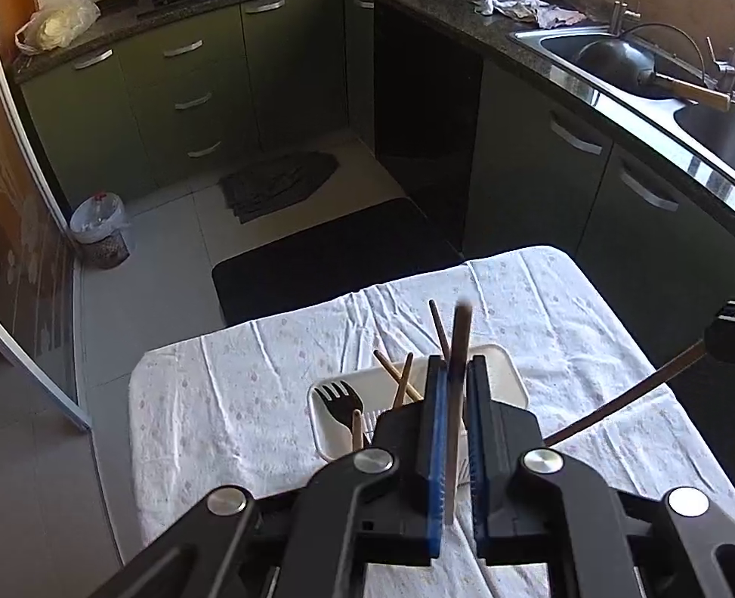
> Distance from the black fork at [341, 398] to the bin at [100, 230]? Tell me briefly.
Close to 158 centimetres.
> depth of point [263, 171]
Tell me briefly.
The camera is 192 centimetres from point [263, 171].
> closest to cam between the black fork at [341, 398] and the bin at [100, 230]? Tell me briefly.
Closer: the black fork
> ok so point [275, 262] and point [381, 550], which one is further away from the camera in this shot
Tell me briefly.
The more distant is point [275, 262].
